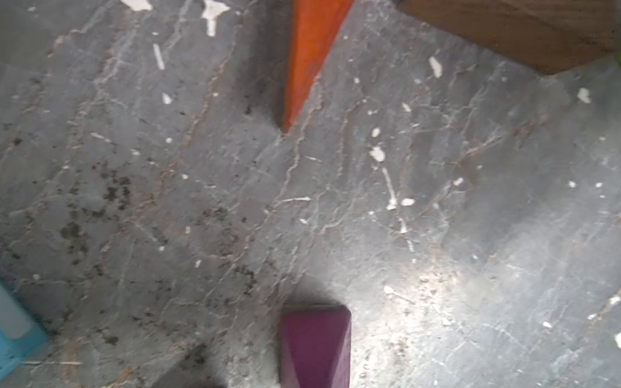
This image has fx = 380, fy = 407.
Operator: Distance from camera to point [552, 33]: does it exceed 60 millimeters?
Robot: yes
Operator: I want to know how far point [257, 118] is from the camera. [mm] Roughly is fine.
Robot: ~132 millimeters
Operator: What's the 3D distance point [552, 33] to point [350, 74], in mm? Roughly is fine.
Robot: ~63 millimeters
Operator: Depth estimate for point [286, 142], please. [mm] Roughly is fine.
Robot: ~133 millimeters
